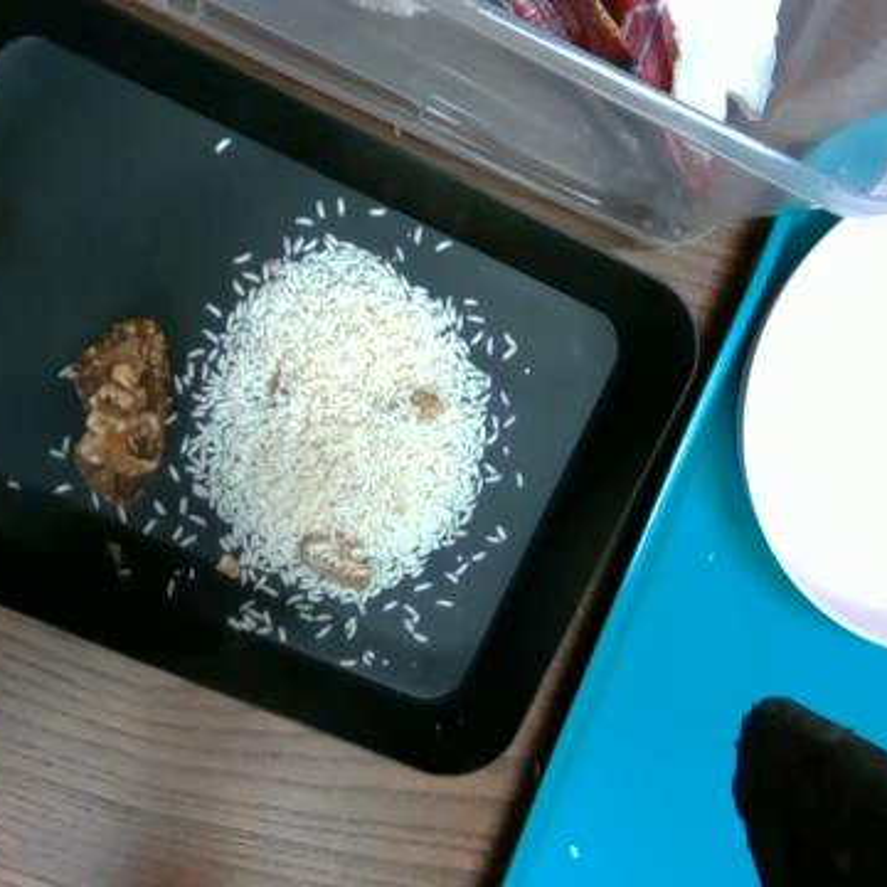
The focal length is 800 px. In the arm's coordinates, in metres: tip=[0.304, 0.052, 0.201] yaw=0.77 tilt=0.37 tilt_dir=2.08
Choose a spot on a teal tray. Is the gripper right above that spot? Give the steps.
Teal tray: pixel (715, 641)
Spot straight below the gripper: (301, 482)
Offset right in the image ≈ 0.167 m
Offset up in the image ≈ -0.066 m
Image right, in the arm's axes = (cos(yaw), sin(yaw)) = (cos(0.77), sin(0.77)) = (0.718, 0.696)
Image up, in the arm's axes = (-sin(yaw), cos(yaw)) = (-0.696, 0.718)
Move = offset right * image right + offset up * image up = 0.167 * (0.718, 0.696) + (-0.066) * (-0.696, 0.718) = (0.166, 0.069) m
Target = tip + move = (0.304, 0.052) + (0.166, 0.069) = (0.470, 0.121) m
Length of the move = sqrt(0.166^2 + 0.069^2) = 0.180 m
Lined up (within 0.02 m)? 0.180 >= 0.02, so no
